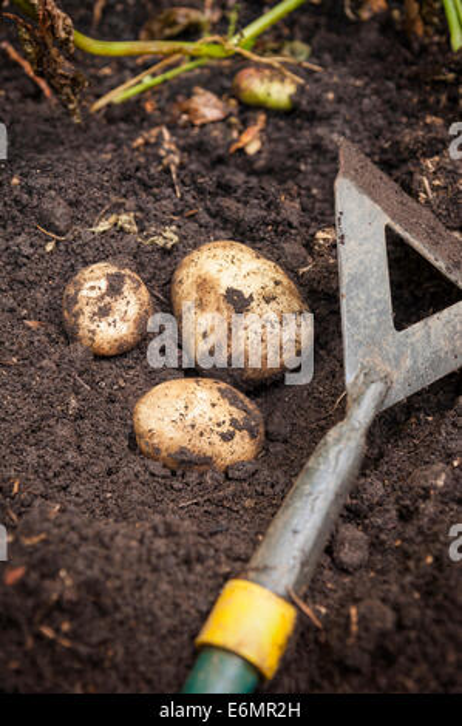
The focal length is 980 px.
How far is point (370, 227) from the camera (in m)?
0.53
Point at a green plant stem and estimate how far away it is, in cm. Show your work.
Location: (147, 47)
Edge pixels: (74, 42), (229, 51)
Span in the image = √((229 - 74)² + (51 - 42)²) = 155 px
Real span ≈ 9.8 cm
Distance from the camera = focal length × real span / span in the image = 980 × 9.8 / 155 = 62.0 cm
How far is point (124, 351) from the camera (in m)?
0.56
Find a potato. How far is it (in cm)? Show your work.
Location: (231, 298)
Edge pixels: (198, 249), (278, 373)
Span in the image = √((278 - 198)² + (373 - 249)²) = 148 px
Real span ≈ 8.3 cm
Distance from the camera = focal length × real span / span in the image = 980 × 8.3 / 148 = 55.0 cm
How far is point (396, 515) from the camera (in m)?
0.50
